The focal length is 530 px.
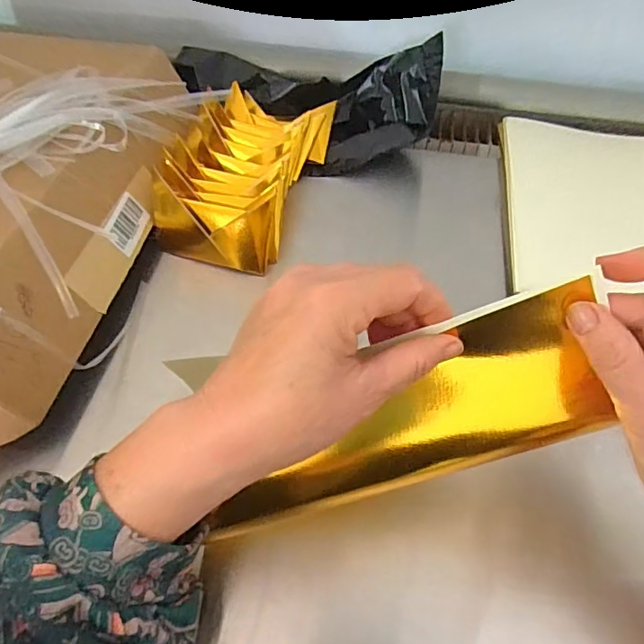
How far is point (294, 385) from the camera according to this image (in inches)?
8.76

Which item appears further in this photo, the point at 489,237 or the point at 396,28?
the point at 396,28

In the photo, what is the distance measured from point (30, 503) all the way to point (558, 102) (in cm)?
58.8

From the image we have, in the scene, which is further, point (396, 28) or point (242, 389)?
point (396, 28)

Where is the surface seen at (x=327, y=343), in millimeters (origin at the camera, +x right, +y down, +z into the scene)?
(2, 9, 224)

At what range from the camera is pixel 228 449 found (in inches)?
8.86

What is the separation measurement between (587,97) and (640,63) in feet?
0.22

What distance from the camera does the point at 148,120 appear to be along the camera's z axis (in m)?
0.45

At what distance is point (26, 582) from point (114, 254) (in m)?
0.26

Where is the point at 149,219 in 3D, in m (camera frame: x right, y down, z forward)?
(-0.145, -0.086, 0.450)

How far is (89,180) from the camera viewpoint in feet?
1.32

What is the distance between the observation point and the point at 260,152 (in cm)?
50.1

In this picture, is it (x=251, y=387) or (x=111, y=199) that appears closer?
(x=251, y=387)

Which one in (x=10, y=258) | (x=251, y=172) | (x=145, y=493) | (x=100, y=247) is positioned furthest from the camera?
(x=251, y=172)

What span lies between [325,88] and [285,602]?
23.64 inches

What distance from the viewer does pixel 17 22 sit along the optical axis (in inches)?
25.21

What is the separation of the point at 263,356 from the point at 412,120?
1.274 ft

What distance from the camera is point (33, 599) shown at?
211mm

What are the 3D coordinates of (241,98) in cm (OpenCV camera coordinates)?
(-8.1, -22.5, 53.7)

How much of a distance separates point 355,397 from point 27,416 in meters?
0.23

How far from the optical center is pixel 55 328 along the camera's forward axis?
356mm

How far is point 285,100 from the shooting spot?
545 millimetres

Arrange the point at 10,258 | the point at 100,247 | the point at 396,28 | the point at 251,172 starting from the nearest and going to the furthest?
the point at 10,258, the point at 100,247, the point at 251,172, the point at 396,28
